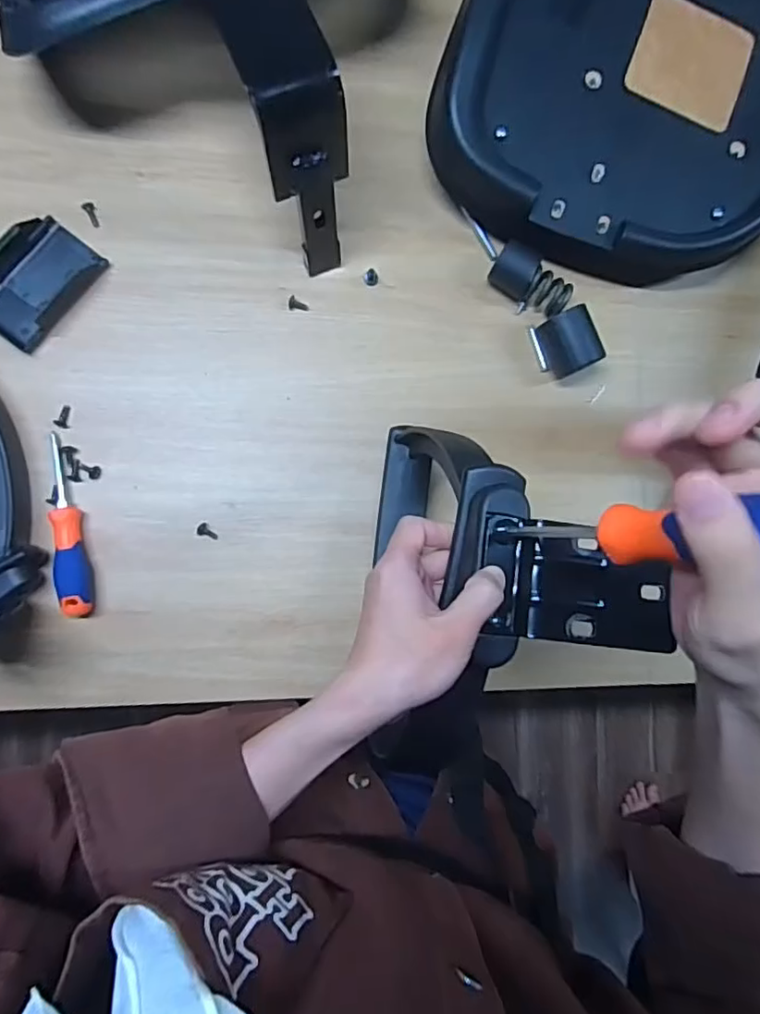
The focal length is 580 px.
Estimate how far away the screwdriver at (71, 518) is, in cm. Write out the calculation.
Opposite edges: (54, 431), (78, 619)
Real span across the view: about 18.8 cm
Span in the image = sqrt((78 - 54)^2 + (619 - 431)^2) = 190 px
Depth = focal length * real span / span in the image = 580 * 18.8 / 190 = 57.4 cm
